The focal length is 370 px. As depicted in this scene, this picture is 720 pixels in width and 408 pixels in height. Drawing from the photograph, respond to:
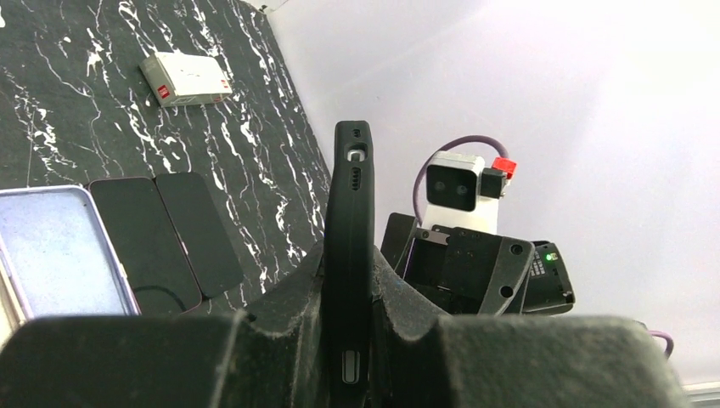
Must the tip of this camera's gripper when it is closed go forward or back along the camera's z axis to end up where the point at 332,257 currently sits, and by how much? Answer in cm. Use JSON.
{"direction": "back", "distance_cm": 5.3}

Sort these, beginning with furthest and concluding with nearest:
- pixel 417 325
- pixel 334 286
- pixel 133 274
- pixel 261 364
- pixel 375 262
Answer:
pixel 133 274, pixel 375 262, pixel 334 286, pixel 417 325, pixel 261 364

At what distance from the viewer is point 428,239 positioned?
282 mm

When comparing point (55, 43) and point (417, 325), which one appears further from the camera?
point (55, 43)

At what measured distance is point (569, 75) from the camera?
648mm

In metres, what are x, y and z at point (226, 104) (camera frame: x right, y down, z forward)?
(-0.194, -0.156, 0.558)

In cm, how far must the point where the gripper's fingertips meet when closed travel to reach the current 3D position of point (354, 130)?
5.0

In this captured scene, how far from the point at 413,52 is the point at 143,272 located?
63.3 centimetres

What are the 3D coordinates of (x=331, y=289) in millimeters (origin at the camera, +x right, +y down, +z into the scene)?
(-6, 21, 94)

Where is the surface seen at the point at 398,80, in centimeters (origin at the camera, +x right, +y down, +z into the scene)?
(9.3, -26.3, 75.8)

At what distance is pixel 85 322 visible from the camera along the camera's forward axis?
0.03 m

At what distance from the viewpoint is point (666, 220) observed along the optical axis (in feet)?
2.06

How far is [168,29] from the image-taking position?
0.50 m

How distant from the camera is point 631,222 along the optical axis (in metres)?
0.65

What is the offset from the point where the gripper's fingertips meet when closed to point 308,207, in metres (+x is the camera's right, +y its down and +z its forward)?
(-0.079, -0.017, 0.520)

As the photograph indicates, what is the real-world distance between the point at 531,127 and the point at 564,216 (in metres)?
0.18

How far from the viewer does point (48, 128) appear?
31.7 centimetres

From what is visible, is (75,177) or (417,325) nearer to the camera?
(417,325)

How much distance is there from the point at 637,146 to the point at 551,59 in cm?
21.1

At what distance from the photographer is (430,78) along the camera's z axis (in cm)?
73.5

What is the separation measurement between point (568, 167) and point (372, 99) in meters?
0.41

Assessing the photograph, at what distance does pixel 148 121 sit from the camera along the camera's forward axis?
0.42m

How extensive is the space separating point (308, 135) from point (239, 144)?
243 millimetres

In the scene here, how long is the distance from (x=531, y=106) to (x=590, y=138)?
0.12 metres

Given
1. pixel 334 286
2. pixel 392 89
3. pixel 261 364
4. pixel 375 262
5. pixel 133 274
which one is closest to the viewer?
pixel 261 364

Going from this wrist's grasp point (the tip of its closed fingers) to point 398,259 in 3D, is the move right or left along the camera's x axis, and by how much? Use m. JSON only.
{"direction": "right", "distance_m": 0.036}

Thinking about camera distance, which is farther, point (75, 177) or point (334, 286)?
point (75, 177)
